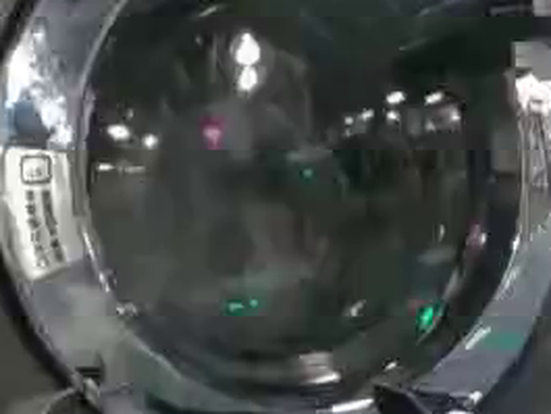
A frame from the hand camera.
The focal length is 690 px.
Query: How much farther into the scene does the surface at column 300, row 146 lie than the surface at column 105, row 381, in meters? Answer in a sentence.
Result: The depth offset of the surface at column 300, row 146 relative to the surface at column 105, row 381 is 0.128 meters.
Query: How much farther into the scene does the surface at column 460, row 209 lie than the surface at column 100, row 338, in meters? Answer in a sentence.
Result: The depth offset of the surface at column 460, row 209 relative to the surface at column 100, row 338 is 0.134 meters.
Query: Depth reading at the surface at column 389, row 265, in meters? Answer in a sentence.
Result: Relative to the camera, the surface at column 389, row 265 sits at a depth of 0.689 meters.
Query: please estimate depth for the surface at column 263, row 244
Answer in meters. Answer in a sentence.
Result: The surface at column 263, row 244 sits 0.669 meters from the camera.
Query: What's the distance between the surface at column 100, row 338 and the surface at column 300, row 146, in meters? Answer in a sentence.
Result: The segment joining the surface at column 100, row 338 and the surface at column 300, row 146 has a length of 0.268 meters.
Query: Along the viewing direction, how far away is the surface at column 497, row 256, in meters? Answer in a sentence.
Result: From the lens, the surface at column 497, row 256 is about 0.668 meters away.
